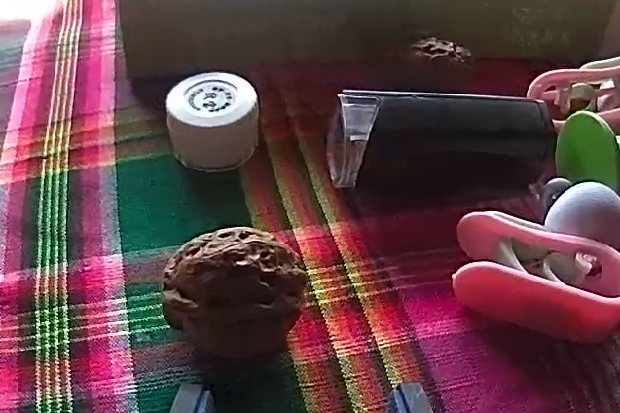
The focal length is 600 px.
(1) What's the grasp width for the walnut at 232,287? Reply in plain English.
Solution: The walnut at 232,287 is roughly 3 cm across.
